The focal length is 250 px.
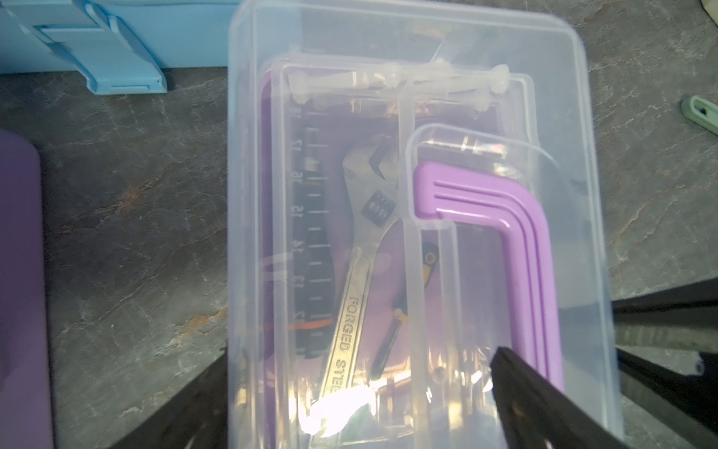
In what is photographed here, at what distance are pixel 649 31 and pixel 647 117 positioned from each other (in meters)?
0.093

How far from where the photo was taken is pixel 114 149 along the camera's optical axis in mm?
186

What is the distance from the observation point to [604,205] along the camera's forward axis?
24.8 centimetres

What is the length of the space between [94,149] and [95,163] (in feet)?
0.034

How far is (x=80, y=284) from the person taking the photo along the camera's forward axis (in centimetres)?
17.7

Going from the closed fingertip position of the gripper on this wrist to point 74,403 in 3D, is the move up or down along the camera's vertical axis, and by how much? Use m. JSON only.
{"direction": "down", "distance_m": 0.066}

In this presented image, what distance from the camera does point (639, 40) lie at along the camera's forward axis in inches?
10.67

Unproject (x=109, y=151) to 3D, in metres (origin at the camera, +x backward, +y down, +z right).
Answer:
(-0.186, -0.048, -0.186)

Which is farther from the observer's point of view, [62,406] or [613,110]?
[613,110]

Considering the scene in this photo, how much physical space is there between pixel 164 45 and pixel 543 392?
261 millimetres

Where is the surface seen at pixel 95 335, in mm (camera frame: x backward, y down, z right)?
(-176, 75, -186)

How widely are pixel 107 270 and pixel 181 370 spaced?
0.086m

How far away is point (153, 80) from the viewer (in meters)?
0.185

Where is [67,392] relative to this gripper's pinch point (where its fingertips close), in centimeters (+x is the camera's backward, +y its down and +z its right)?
(-7.6, 5.9, -20.0)

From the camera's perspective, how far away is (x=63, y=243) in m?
0.177

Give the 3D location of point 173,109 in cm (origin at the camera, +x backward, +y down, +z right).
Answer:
(-19.5, -8.1, -14.5)

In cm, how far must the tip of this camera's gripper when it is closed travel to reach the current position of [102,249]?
20.7

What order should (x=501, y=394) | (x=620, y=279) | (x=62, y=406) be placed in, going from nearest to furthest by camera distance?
1. (x=501, y=394)
2. (x=62, y=406)
3. (x=620, y=279)

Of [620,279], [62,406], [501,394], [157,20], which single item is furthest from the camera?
[620,279]

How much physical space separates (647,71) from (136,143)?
49.4 centimetres

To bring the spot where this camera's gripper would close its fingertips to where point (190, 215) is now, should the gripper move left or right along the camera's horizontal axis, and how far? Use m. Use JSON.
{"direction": "left", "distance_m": 0.129}

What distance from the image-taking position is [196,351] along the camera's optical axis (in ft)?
0.605

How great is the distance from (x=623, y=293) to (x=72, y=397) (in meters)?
0.461

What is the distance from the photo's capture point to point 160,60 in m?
0.182

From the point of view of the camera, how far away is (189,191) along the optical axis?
0.192m

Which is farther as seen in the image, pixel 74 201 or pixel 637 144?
pixel 637 144

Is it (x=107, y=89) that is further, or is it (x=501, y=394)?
(x=107, y=89)
